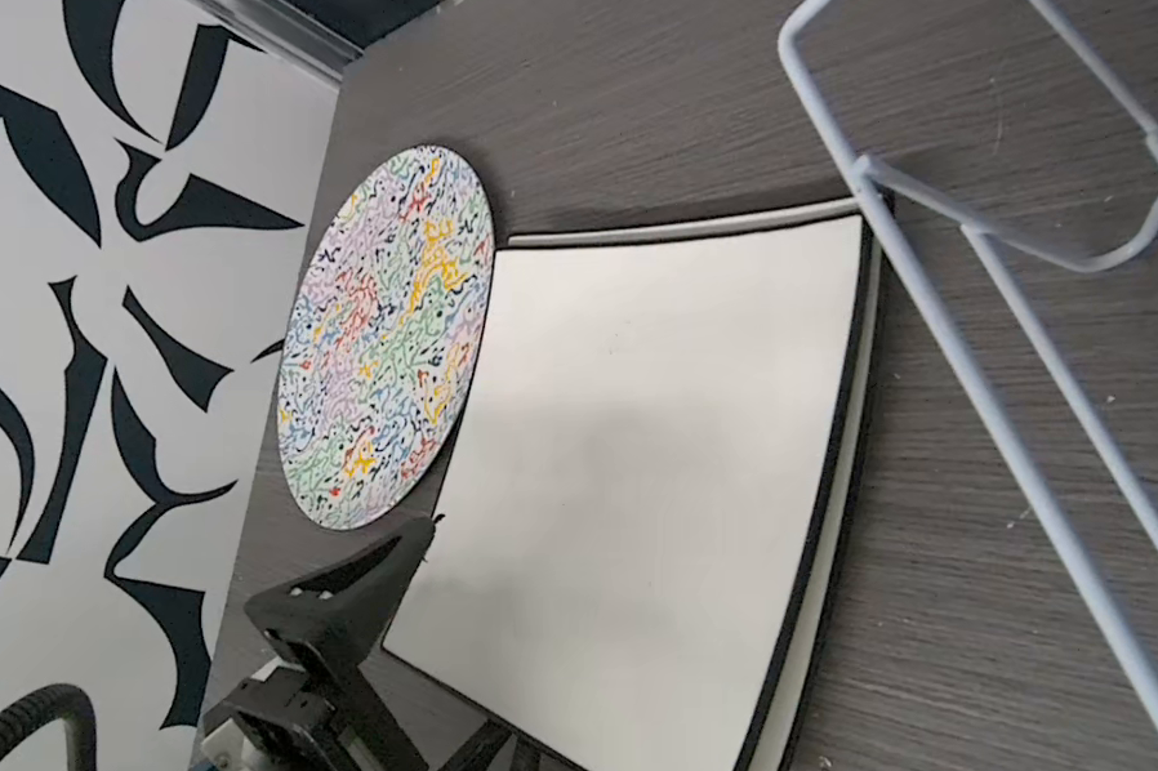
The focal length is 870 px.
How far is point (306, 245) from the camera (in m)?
0.751
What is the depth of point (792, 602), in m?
0.301
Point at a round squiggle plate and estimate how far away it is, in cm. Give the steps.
Position in the image: (392, 344)
Edge pixels: (333, 530), (434, 146)
Span in the image = √((434 − 333)² + (530 − 146)²) = 397 px
Actual span ≈ 25.5 cm
Distance = focal length × actual span ÷ span in the image = 870 × 25.5 ÷ 397 = 55.9 cm
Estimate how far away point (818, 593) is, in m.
0.304
